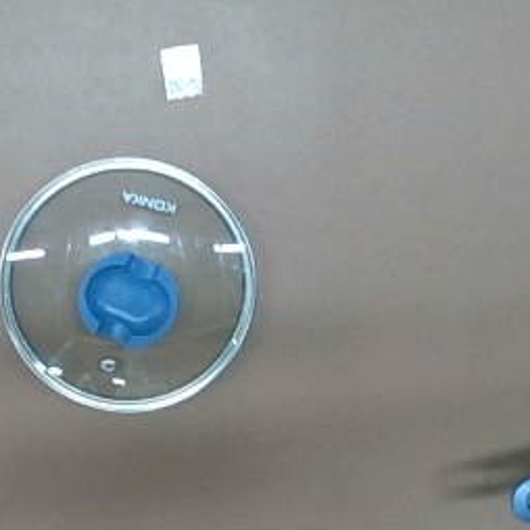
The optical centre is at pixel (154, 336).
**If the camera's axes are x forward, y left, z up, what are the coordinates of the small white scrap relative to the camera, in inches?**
(20.6, -0.7, 6.8)

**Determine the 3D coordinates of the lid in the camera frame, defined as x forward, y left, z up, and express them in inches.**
(19.6, 0.6, 1.8)

